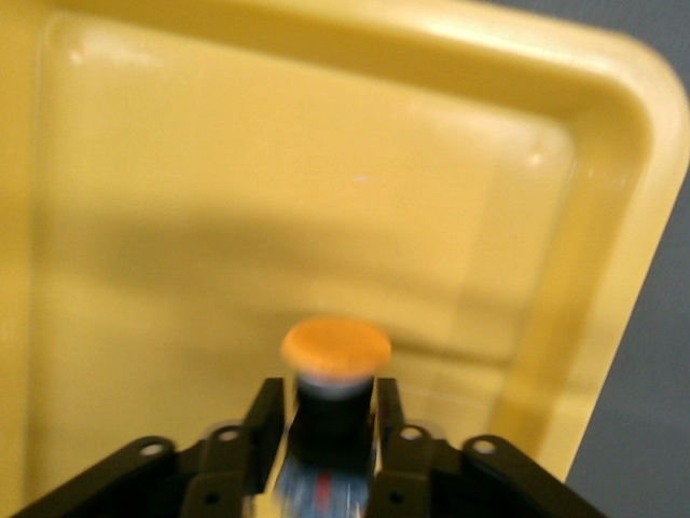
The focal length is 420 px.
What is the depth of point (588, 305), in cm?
15.2
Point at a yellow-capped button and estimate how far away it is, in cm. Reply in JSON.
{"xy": [334, 349], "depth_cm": 14.5}
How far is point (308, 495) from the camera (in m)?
0.13
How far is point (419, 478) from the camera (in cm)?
9.1
